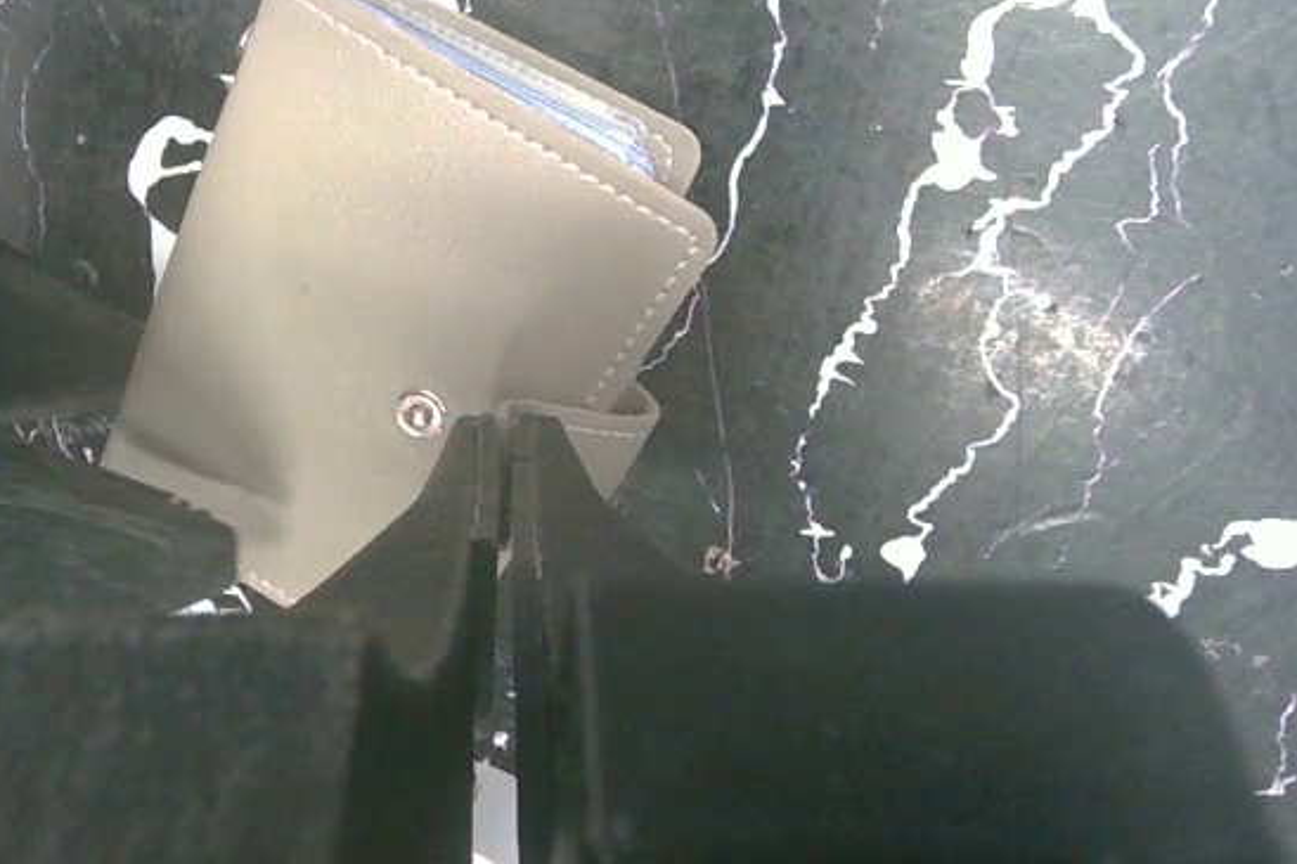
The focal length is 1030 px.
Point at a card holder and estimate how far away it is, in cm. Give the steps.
Position in the image: (436, 266)
Edges: (177, 232), (655, 407)
Size in the image = √((655 - 177)² + (407 - 232)²) = 509 px
Physical size ≈ 8.3 cm
Distance = focal length × physical size / size in the image = 1030 × 8.3 / 509 = 16.8 cm
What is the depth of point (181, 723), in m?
0.031
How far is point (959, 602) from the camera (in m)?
0.034
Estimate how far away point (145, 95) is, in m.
0.186
